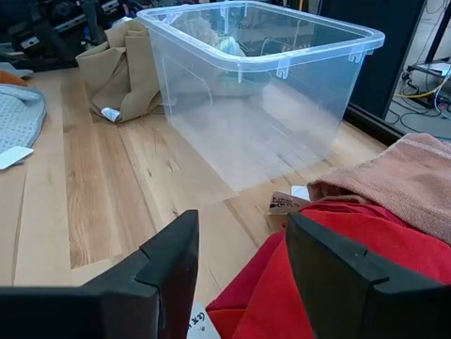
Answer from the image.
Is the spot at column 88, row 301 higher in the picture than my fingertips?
no
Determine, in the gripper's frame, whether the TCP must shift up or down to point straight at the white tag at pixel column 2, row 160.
down
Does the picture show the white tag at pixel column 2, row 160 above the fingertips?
yes
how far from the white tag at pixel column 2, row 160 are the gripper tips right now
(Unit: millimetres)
about 383 millimetres
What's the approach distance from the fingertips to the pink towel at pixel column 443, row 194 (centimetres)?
about 10.7 centimetres
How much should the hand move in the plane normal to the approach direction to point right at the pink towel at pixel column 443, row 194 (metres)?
0.158 metres to the right, then 0.039 metres down
